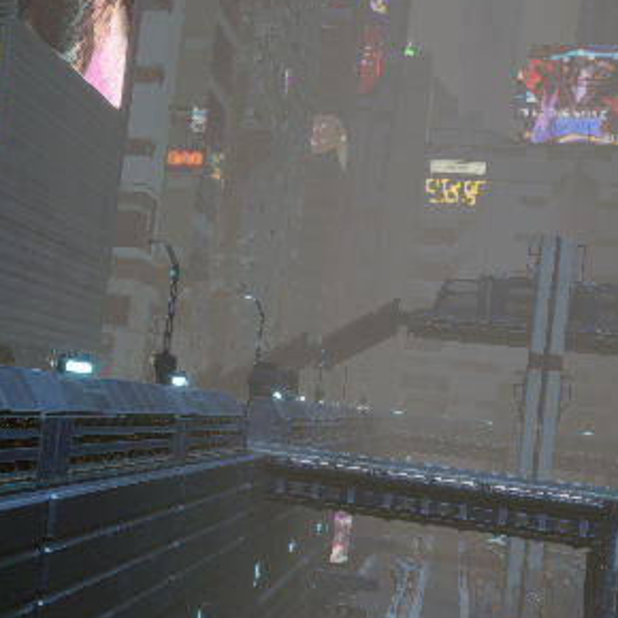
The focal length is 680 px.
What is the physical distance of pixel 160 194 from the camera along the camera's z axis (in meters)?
59.4

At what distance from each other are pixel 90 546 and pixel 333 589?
2588 centimetres

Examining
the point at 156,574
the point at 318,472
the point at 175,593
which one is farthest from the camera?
the point at 318,472

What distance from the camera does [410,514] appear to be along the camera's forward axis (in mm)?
23844

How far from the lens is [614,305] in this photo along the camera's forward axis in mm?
51204

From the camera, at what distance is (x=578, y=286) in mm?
47225

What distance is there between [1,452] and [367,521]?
51715 mm

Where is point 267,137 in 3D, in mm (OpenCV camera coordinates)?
(-4400, -18034, 76336)

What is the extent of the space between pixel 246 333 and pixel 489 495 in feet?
174

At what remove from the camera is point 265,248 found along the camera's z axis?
75.4 meters

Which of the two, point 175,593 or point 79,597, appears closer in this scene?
point 79,597

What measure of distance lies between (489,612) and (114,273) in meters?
40.5

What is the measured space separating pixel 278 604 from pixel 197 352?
49429mm

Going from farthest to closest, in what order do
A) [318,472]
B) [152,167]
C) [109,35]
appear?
[152,167]
[109,35]
[318,472]

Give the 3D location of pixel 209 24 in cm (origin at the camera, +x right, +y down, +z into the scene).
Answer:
(-832, -2367, 6111)

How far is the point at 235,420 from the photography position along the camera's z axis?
22.8 m

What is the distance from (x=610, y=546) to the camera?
22045 millimetres

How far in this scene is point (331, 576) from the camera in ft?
119

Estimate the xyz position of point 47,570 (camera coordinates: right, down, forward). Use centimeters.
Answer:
(-466, 470, 1182)

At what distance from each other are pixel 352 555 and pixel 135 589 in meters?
35.3

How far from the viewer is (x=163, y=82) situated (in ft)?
195

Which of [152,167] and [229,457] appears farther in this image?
[152,167]

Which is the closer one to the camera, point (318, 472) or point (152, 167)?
point (318, 472)
